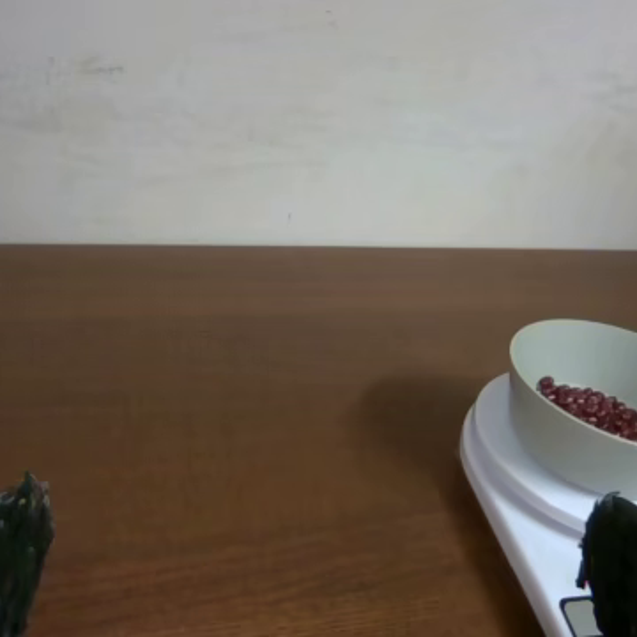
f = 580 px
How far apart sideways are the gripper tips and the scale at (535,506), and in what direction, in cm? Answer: right by 10.9
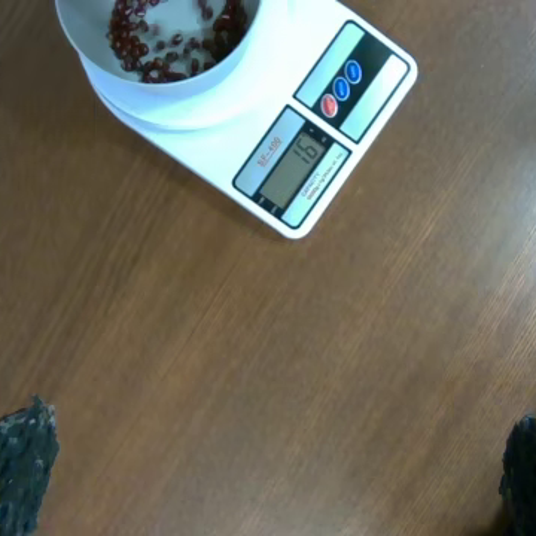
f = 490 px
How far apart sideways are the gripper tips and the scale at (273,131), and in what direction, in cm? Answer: left by 1.0
